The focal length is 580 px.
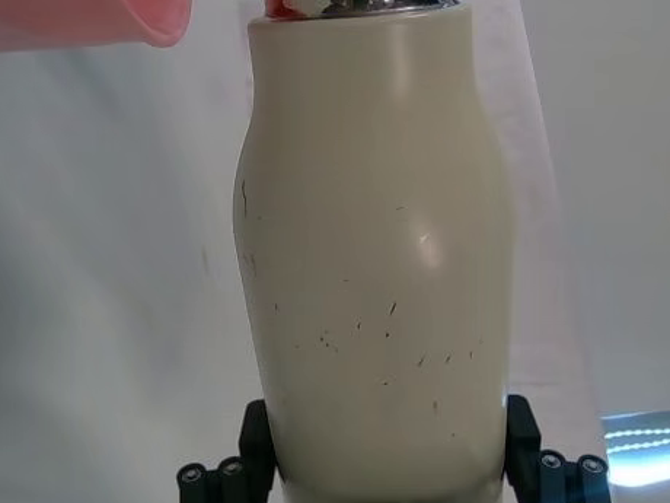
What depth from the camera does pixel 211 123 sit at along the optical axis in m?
0.463

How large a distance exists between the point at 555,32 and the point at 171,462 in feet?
2.110

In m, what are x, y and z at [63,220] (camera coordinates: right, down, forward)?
(-0.106, -0.012, 0.229)

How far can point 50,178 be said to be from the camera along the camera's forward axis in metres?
0.224

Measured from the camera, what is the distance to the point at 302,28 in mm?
103

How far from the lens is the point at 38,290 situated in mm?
208

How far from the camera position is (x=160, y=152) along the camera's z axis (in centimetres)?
34.1

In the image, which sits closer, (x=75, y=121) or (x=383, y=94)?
(x=383, y=94)

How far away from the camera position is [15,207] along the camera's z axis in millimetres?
201

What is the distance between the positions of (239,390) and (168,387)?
0.442 ft

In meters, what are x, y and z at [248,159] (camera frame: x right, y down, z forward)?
(-0.018, -0.019, 0.119)

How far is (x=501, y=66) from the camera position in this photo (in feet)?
1.970

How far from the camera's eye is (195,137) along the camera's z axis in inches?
16.26

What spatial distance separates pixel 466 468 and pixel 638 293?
0.689m

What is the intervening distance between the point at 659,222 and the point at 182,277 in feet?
2.056

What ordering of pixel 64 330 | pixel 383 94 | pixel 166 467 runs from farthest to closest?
1. pixel 166 467
2. pixel 64 330
3. pixel 383 94

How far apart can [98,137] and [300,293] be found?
0.190 m

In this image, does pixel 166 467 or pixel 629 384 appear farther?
pixel 629 384

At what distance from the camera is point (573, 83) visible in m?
0.689

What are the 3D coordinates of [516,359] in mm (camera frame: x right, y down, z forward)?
(179, 106, 561)

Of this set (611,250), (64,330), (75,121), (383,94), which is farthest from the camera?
(611,250)

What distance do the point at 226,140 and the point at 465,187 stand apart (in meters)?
0.413
